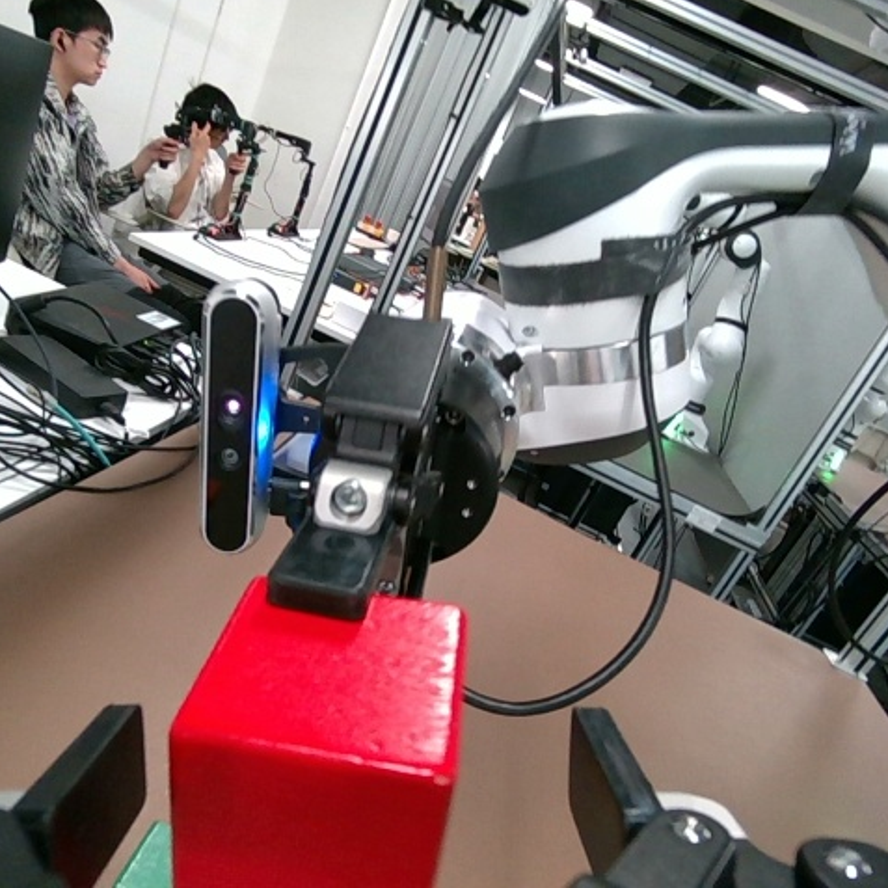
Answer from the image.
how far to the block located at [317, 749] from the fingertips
Distance is 28 millimeters.
